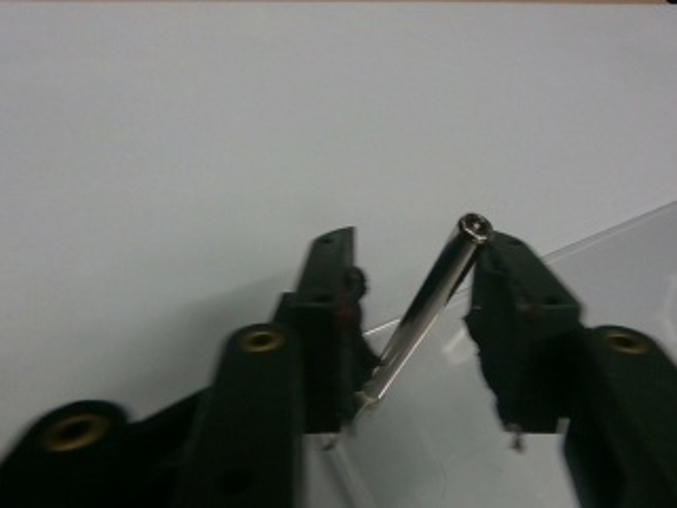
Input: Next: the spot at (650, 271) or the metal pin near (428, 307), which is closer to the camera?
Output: The metal pin near (428, 307)
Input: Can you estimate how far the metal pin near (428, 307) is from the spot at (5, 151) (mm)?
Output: Approximately 142 mm
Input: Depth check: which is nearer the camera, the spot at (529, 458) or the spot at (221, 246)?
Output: The spot at (529, 458)
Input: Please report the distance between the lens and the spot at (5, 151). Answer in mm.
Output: Approximately 151 mm
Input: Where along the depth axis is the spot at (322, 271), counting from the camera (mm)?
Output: Approximately 86 mm
